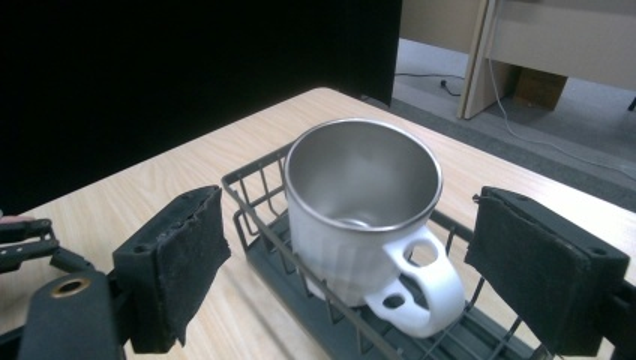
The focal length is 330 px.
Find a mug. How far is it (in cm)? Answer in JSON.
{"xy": [363, 171], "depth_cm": 23.2}
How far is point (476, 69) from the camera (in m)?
1.507
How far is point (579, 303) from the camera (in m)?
0.065
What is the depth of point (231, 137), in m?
0.516
